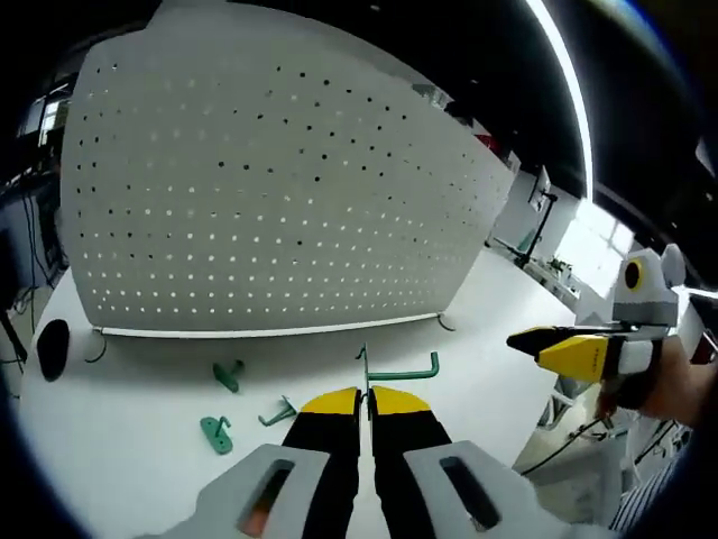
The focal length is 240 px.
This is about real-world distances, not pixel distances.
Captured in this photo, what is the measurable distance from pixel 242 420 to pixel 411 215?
13.55 inches

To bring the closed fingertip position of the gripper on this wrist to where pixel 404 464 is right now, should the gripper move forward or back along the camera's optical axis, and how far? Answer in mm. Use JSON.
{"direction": "back", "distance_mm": 76}

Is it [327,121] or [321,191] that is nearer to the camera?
[327,121]

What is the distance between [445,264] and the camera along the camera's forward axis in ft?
1.452

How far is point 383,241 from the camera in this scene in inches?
13.15

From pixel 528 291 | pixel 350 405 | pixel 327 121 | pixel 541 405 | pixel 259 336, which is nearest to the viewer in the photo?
pixel 350 405

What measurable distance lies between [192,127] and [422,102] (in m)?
0.257

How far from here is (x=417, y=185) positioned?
30.3 cm

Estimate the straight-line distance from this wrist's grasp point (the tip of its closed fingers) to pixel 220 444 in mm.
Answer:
190

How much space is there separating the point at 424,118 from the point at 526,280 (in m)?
1.565

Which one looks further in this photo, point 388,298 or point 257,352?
point 388,298

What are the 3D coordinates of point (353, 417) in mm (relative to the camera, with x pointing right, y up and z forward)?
(-2, -50, 75)

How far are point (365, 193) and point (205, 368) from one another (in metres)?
0.299

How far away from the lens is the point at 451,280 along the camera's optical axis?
0.486 meters

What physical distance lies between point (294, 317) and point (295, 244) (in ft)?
0.394

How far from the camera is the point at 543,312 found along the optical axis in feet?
2.989

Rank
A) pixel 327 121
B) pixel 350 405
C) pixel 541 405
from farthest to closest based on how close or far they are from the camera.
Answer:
pixel 541 405 → pixel 327 121 → pixel 350 405

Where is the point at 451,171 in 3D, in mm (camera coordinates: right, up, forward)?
(136, 158, 314)

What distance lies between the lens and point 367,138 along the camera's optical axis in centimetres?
23.3

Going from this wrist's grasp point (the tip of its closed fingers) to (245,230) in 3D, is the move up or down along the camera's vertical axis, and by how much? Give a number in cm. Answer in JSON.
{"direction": "up", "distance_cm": 10.0}

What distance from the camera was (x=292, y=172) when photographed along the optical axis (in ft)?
0.723

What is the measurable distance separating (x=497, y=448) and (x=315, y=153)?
0.478 meters

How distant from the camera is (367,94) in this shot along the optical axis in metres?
0.199

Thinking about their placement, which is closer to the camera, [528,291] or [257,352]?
[257,352]

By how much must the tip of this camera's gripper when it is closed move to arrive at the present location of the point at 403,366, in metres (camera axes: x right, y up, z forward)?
(0.073, -0.099, 0.247)

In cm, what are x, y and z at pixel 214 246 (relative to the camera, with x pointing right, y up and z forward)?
(-15.9, 3.3, 22.3)

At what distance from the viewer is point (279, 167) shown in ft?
0.693
